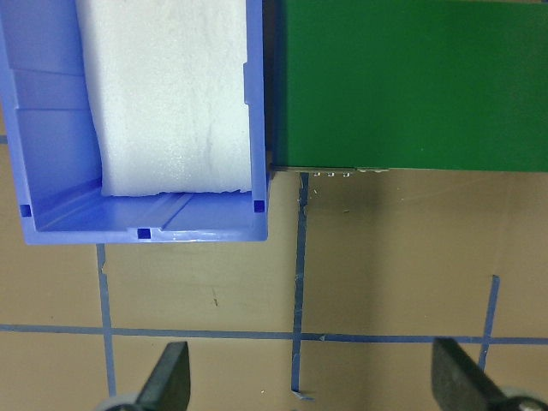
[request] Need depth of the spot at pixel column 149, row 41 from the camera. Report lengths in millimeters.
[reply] 384 mm
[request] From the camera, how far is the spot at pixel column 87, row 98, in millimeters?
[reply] 401 mm
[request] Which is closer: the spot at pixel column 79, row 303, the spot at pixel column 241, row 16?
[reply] the spot at pixel column 241, row 16
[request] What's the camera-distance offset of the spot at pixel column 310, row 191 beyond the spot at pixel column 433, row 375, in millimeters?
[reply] 314 mm
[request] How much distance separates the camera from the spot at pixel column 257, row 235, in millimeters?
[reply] 324 mm
